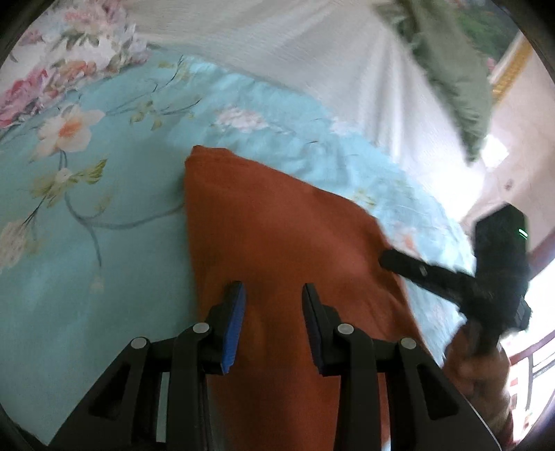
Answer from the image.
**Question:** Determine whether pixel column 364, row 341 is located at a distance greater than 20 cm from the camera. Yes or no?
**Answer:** No

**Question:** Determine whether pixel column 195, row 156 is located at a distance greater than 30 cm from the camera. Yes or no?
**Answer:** No

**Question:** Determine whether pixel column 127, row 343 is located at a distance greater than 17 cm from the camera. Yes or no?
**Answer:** No

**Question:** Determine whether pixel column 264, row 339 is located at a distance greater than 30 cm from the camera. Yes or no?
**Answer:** No

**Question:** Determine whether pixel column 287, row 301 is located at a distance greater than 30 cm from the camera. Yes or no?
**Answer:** No

